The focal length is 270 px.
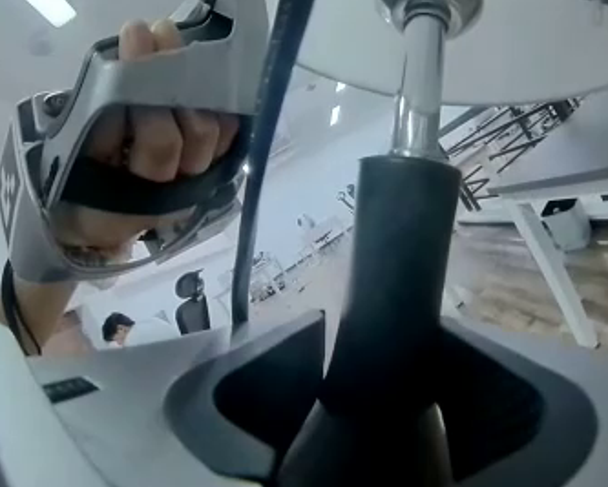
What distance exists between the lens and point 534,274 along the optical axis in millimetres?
1207

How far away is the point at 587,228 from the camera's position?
0.980 m

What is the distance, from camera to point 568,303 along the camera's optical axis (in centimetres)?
62.5

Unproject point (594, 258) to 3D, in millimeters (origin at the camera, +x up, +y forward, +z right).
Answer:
(-171, 887, 1349)

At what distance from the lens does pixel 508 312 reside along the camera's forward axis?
117.6 centimetres

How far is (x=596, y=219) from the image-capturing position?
0.941 m

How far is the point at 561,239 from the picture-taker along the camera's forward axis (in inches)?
43.05

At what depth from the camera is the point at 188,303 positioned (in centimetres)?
187.0

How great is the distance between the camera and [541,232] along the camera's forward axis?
606 millimetres

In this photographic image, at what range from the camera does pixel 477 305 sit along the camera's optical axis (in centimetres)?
143.1
